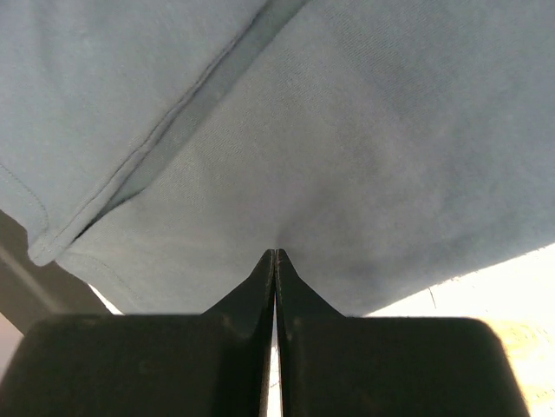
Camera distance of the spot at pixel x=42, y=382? 1.2 in
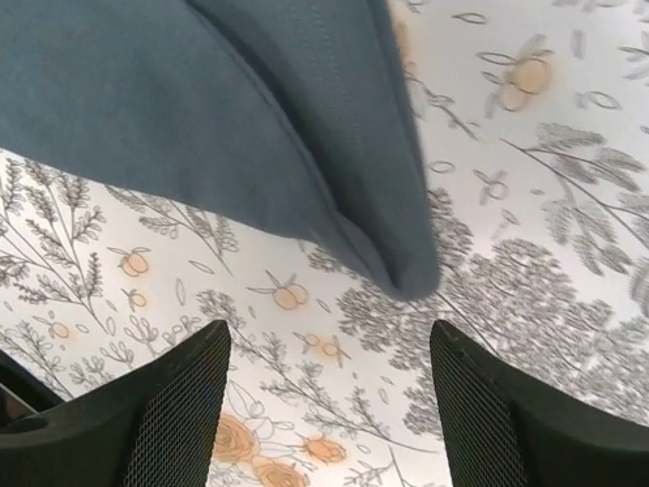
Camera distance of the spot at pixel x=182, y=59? 6.7 in
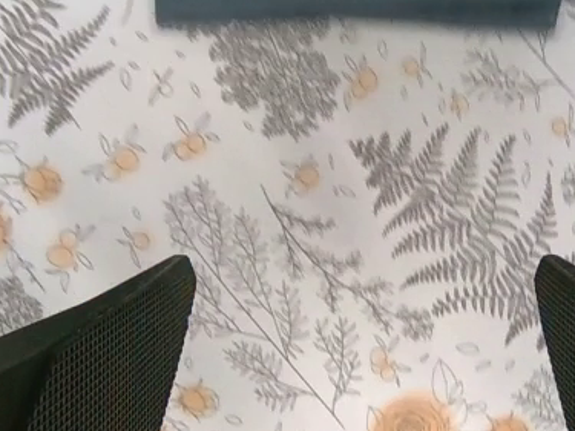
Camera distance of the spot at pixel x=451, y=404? 12.9 in
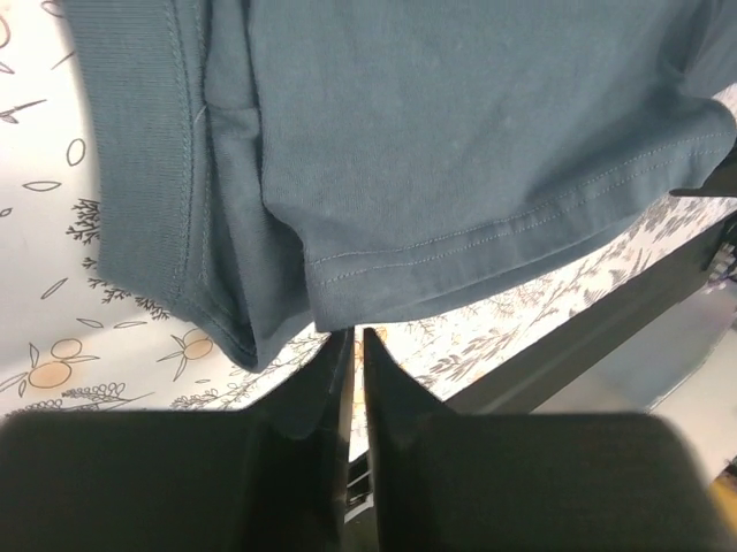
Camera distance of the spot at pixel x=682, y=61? 8.1 in
